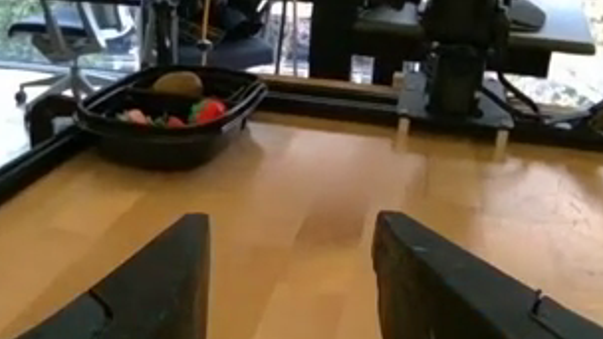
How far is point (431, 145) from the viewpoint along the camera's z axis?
2.299 feet

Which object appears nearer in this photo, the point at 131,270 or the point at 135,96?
the point at 131,270

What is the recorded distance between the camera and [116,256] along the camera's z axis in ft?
1.459

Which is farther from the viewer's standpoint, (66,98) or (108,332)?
(66,98)

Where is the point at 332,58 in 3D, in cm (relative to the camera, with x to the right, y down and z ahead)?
(4.8, -18.4, 106.4)

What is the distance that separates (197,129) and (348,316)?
0.787 ft

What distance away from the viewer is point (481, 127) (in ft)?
2.374

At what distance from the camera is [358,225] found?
20.47 inches

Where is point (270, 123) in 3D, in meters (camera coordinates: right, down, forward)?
(-0.037, -0.053, 0.735)

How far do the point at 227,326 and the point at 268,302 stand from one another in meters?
0.036

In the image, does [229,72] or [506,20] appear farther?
[229,72]

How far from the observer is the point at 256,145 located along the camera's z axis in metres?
0.664

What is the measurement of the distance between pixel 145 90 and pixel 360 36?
0.435 m

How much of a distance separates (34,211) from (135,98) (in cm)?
22.0

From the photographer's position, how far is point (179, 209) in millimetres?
520

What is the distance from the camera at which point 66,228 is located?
474 mm

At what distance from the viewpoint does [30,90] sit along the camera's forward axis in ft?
10.046

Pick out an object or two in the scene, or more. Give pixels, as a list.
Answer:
- tray [175,115]
